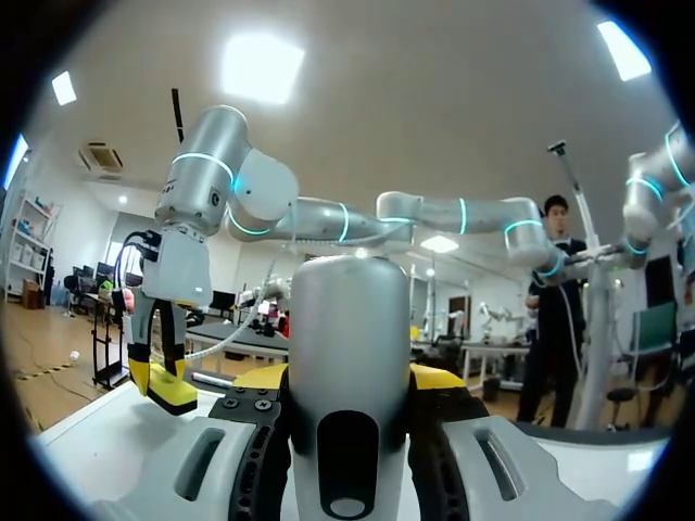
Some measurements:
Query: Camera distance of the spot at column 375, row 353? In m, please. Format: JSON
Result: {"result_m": 0.075}
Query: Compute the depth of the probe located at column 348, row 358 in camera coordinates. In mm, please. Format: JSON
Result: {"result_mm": 74}
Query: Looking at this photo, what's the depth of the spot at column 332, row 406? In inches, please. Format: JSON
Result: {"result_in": 2.7}
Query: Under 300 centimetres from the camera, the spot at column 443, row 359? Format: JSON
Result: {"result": true}
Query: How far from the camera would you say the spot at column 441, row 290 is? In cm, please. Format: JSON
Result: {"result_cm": 546.7}
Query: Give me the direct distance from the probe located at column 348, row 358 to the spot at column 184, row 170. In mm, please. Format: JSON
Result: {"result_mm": 278}
